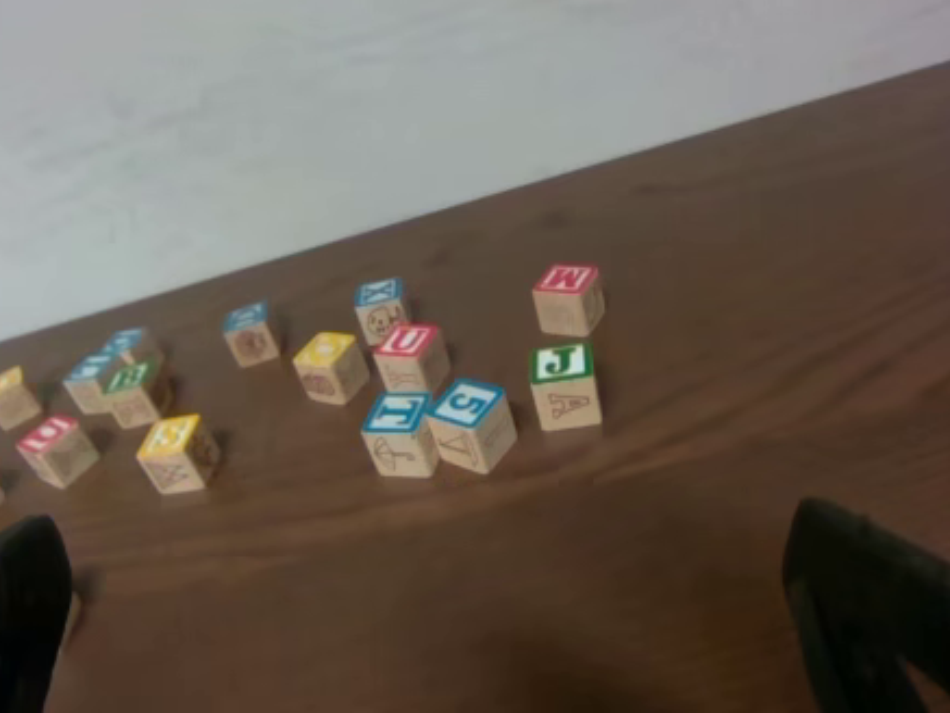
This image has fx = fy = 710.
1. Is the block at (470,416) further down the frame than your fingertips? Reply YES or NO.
NO
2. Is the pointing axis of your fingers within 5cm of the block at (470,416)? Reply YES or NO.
NO
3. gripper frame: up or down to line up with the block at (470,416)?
down
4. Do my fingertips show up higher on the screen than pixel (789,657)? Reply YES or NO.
YES
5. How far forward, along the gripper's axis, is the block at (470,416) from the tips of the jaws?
approx. 21.0cm
